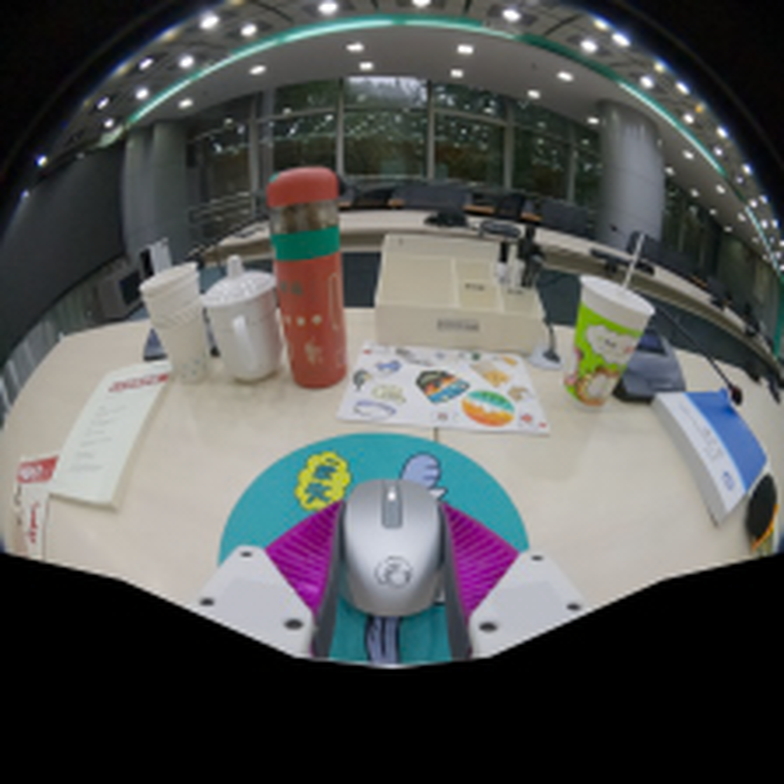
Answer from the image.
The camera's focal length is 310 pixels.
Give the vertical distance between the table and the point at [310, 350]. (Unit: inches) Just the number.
1.9

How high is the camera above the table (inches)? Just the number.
8.0

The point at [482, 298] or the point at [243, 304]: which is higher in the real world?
point at [243, 304]

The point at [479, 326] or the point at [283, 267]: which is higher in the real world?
point at [283, 267]

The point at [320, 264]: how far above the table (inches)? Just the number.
5.2

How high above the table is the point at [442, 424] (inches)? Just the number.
0.0

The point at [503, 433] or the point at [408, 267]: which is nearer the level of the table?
point at [503, 433]

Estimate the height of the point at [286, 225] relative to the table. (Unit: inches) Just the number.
6.8

